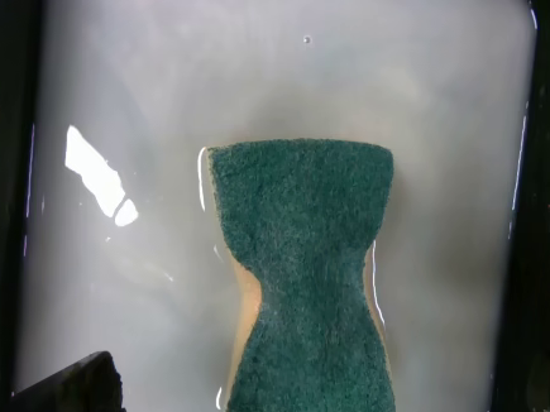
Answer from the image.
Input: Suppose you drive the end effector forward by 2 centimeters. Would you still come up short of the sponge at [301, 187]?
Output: Yes.
